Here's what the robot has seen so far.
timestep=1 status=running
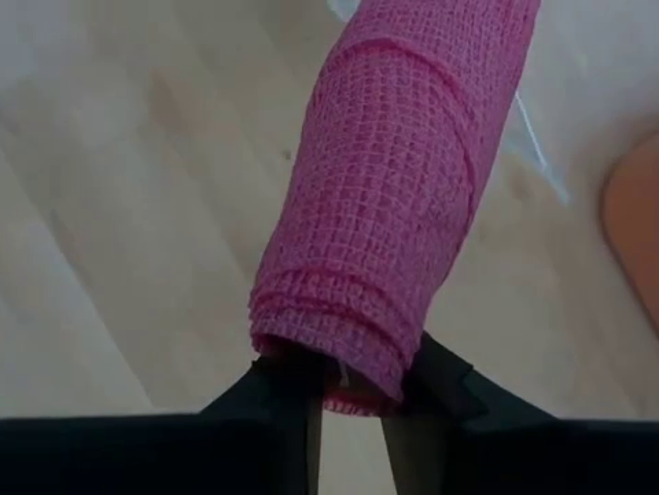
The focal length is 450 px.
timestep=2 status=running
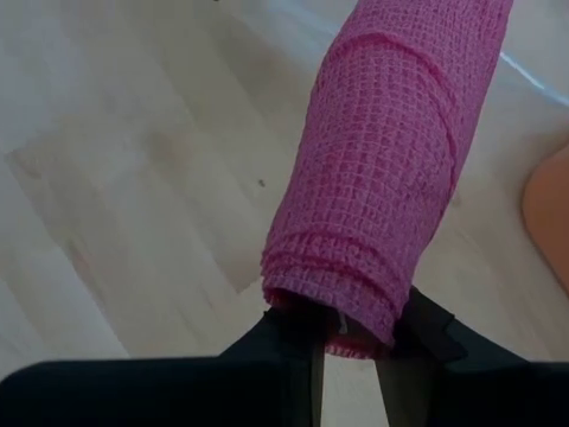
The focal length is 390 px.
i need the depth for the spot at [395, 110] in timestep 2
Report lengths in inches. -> The estimated depth of the spot at [395, 110] in timestep 2 from the camera is 3.1in.
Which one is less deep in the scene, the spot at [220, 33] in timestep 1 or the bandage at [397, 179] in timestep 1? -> Of the spot at [220, 33] in timestep 1 and the bandage at [397, 179] in timestep 1, the one in front from the camera's view is the bandage at [397, 179] in timestep 1.
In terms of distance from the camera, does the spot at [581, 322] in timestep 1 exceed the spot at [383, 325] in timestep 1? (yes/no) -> yes
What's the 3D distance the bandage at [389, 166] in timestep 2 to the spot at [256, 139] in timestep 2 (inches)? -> The distance separating the bandage at [389, 166] in timestep 2 and the spot at [256, 139] in timestep 2 is roughly 9.0in.
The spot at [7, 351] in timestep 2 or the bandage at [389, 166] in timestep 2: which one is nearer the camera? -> In the comparison between the spot at [7, 351] in timestep 2 and the bandage at [389, 166] in timestep 2, the closer to the camera is the bandage at [389, 166] in timestep 2.
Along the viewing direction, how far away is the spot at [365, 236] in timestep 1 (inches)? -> From the lens, the spot at [365, 236] in timestep 1 is about 2.9in away.
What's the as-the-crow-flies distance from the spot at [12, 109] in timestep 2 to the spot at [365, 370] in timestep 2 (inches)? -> The vector from the spot at [12, 109] in timestep 2 to the spot at [365, 370] in timestep 2 has a length of 12.6in.
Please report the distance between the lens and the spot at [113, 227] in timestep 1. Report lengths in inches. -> The range from the camera to the spot at [113, 227] in timestep 1 is 10.2in.
